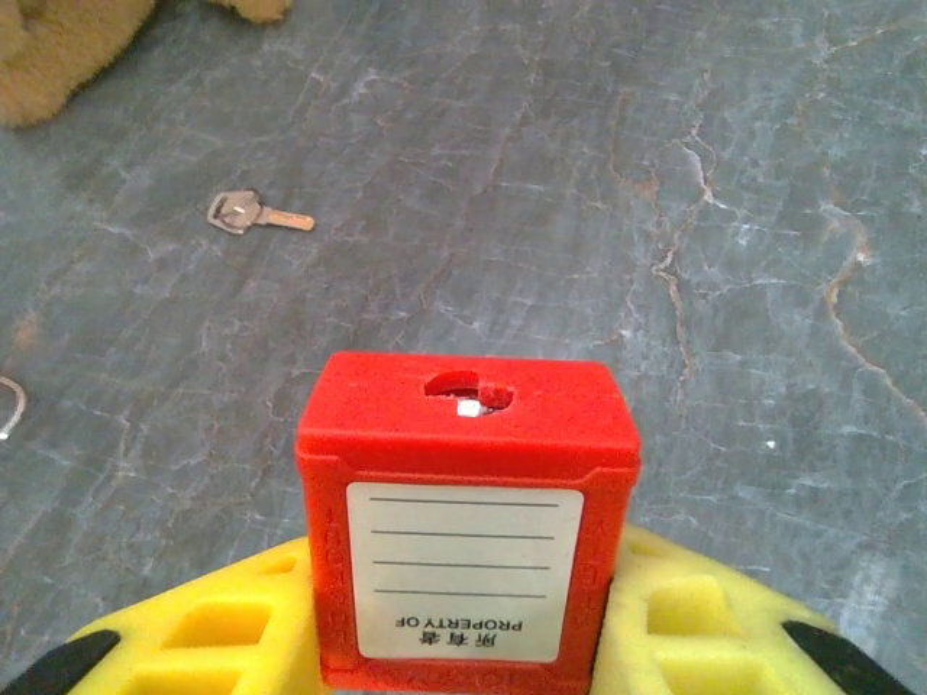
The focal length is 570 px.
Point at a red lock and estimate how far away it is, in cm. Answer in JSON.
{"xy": [468, 481], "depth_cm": 6.7}
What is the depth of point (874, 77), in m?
0.281
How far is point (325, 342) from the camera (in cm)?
23.4
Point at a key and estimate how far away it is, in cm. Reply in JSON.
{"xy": [236, 210], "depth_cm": 26.7}
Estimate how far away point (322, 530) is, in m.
0.070
